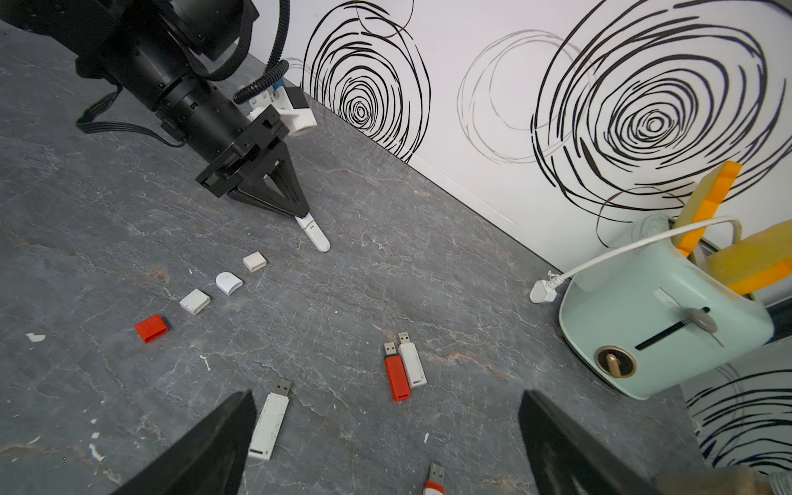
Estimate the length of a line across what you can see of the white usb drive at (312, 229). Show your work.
Physical span ≈ 4.8 cm
Edges: (304, 218), (327, 251)
Span in the image = √((327 − 304)² + (251 − 218)²) = 40 px
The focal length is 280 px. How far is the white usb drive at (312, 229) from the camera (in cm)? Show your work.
Depth = focal length × physical span / span in the image = 280 × 4.8 / 40 = 33.6 cm
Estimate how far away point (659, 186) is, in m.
0.437
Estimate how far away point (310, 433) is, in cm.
23.0
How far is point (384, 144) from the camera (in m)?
0.619
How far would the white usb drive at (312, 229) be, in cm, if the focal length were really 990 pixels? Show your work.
Depth = focal length × physical span / span in the image = 990 × 4.8 / 40 = 118.8 cm
